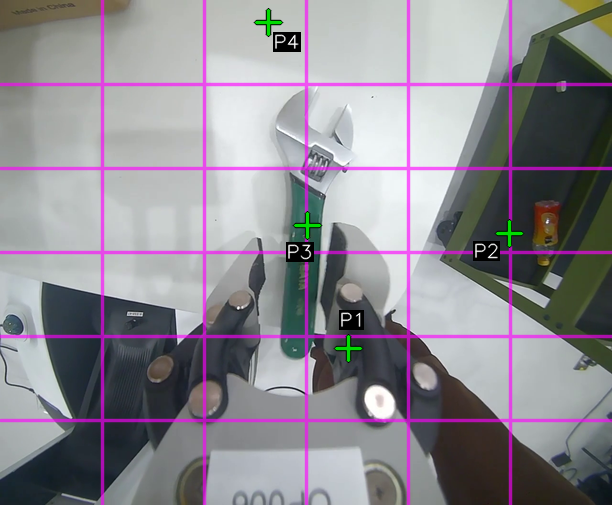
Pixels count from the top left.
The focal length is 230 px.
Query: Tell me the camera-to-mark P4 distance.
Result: I'd estimate 105 millimetres.
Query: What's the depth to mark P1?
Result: Roughly 77 millimetres.
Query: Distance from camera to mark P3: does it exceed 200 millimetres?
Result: no
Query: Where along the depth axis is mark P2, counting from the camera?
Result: About 637 millimetres.
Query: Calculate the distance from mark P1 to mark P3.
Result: About 65 millimetres, straight-line.
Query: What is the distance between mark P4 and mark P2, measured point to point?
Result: Around 852 millimetres, point to point.
